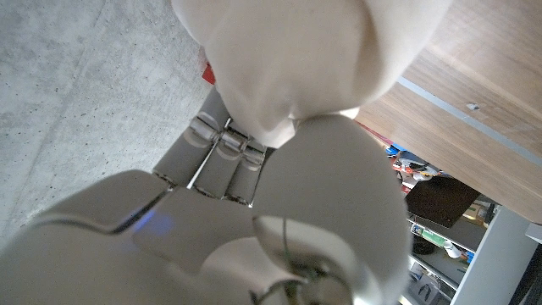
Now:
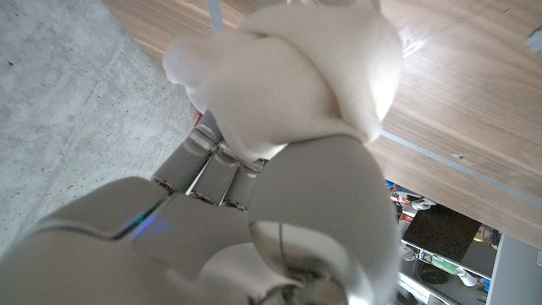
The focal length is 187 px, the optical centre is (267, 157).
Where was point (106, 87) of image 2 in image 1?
[113, 11]
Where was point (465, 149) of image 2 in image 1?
[482, 97]
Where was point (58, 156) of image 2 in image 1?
[70, 79]
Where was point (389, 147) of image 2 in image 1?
[402, 99]
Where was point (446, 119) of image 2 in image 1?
[471, 57]
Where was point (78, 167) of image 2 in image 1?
[90, 95]
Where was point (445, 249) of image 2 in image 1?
[437, 216]
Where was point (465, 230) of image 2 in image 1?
[460, 200]
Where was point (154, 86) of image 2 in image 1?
[162, 21]
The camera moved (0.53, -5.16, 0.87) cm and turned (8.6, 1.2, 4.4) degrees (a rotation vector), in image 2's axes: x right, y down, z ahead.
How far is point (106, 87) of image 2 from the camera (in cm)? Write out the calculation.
Match in image 1: (113, 11)
Lens distortion: small, but non-square pixels can throw off triangulation
Depth: about 39.8 cm
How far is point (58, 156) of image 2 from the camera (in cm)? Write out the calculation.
Match in image 1: (70, 79)
Lens distortion: small, but non-square pixels can throw off triangulation
Depth: about 35.5 cm
